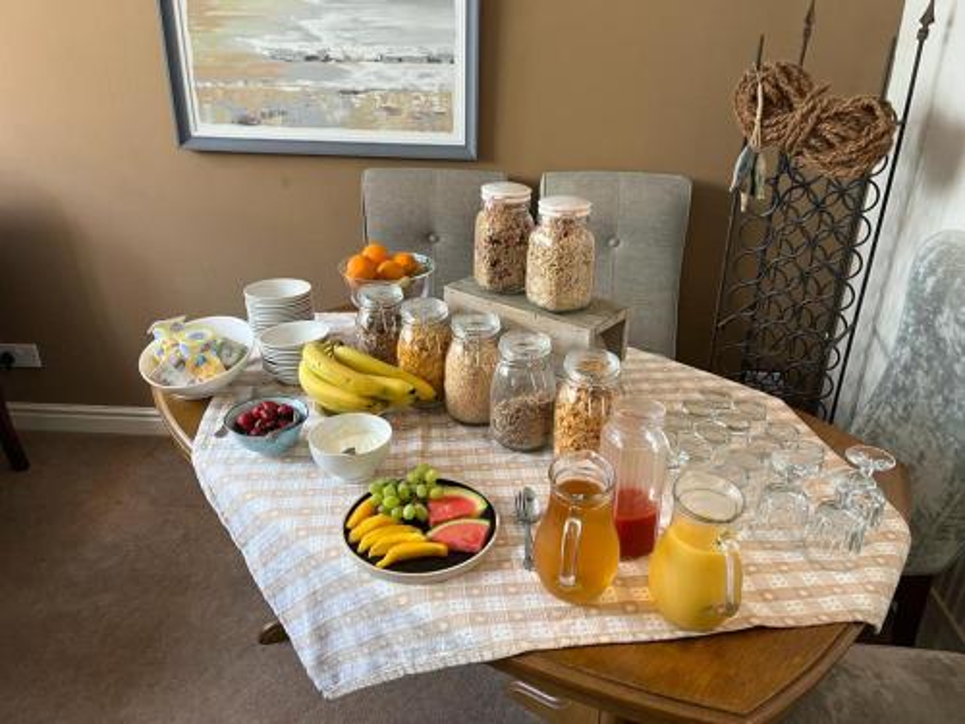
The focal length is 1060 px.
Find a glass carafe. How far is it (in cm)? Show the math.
Location: (637, 472)
Edges: (635, 398), (637, 556)
Size in the image = √((637 − 635)² + (556 − 398)²) = 158 px
Actual size ≈ 23.8 cm
Depth = focal length × actual size ÷ size in the image = 1060 × 23.8 ÷ 158 = 159.7 cm
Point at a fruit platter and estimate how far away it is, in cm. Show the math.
Location: (419, 528)
Edges: (342, 531), (498, 522)
Size in the image = √((498 − 342)² + (531 − 522)²) = 156 px
Actual size ≈ 23.4 cm
Depth = focal length × actual size ÷ size in the image = 1060 × 23.4 ÷ 156 = 159.0 cm
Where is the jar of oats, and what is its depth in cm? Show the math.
Location: (523, 392)
Edges: (520, 448), (525, 333)
Size in the image = √((525 − 520)² + (448 − 333)²) = 115 px
Actual size ≈ 19.4 cm
Depth = focal length × actual size ÷ size in the image = 1060 × 19.4 ÷ 115 = 178.8 cm
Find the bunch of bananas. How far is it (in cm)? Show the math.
Location: (358, 381)
Edges: (300, 367), (433, 398)
Size in the image = √((433 − 300)² + (398 − 367)²) = 137 px
Actual size ≈ 24.0 cm
Depth = focal length × actual size ÷ size in the image = 1060 × 24.0 ÷ 137 = 185.7 cm
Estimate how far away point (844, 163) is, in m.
2.21
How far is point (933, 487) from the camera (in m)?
1.95
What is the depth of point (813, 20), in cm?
251.5
